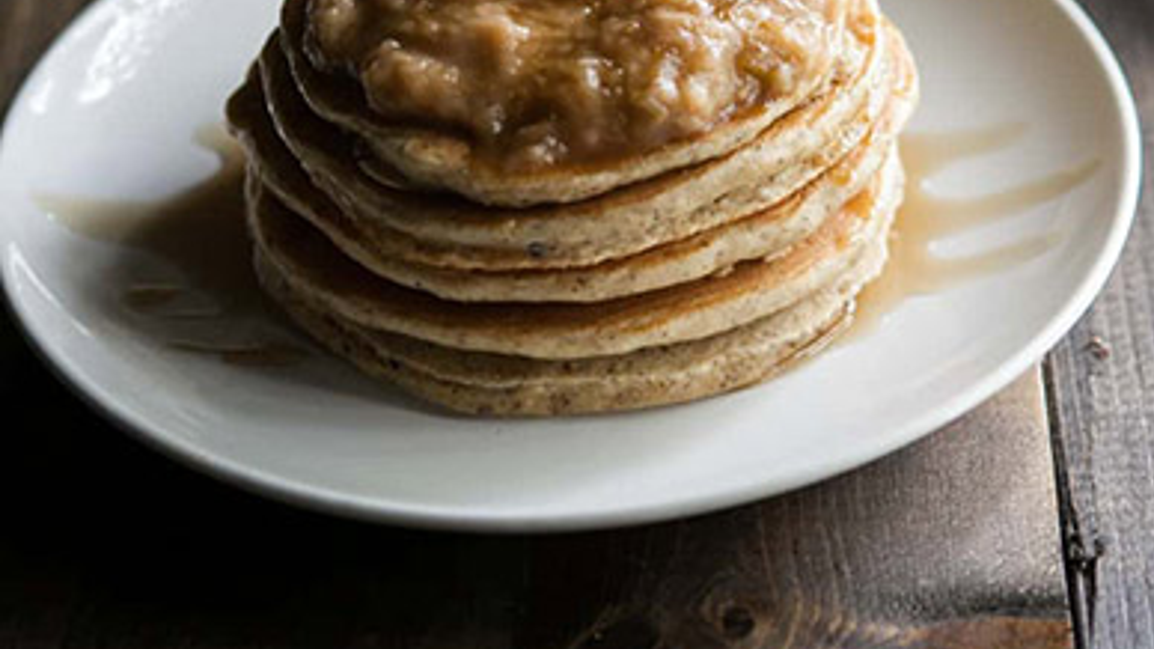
Along the viewing direction, how far away is the pancake located at (575, 129)? I need it in cm.
67.9 cm or so.
Give an estimate of the distance between the top pancake located at (572, 16) and the pancake located at (575, 129). I need it in cm.
Straight line: 2.4 cm.
How far is the top pancake located at (572, 16) from where the picture was taken? I need it in cm.
It's about 69.4 cm away.
